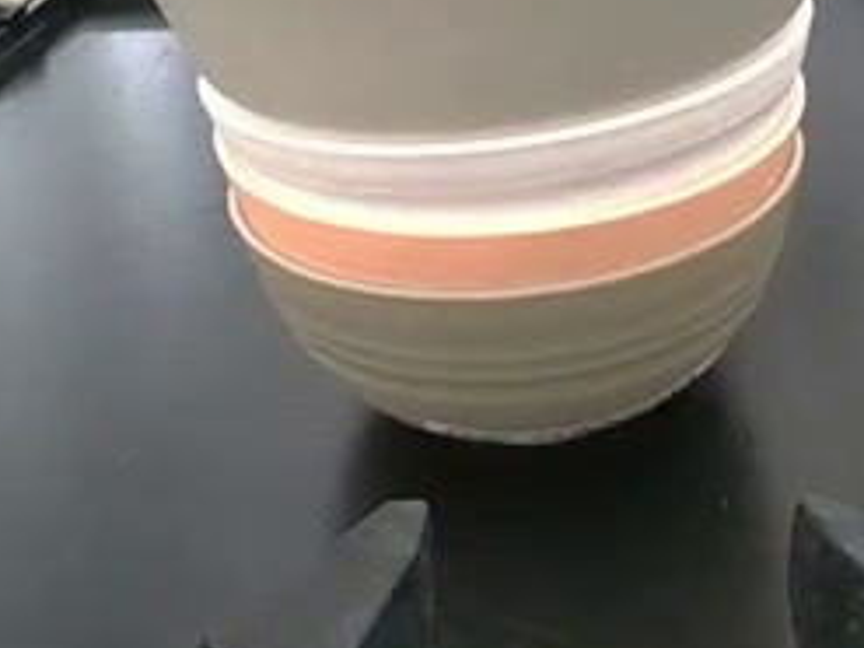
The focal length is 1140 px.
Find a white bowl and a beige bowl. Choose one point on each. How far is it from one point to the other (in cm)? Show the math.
White bowl: at (438, 180), depth ≈ 23.4 cm
Beige bowl: at (522, 36), depth ≈ 21.0 cm
Difference in the image plane ≈ 2.8 cm
Depth difference = 23.4 - 21.0 = 2.4 cm
Distance = √(difference in the image plane² + depth difference²) = √(2.8² + 2.4²) = 3.7 cm
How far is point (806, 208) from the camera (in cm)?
41.8
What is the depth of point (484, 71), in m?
0.215
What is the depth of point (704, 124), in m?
0.236
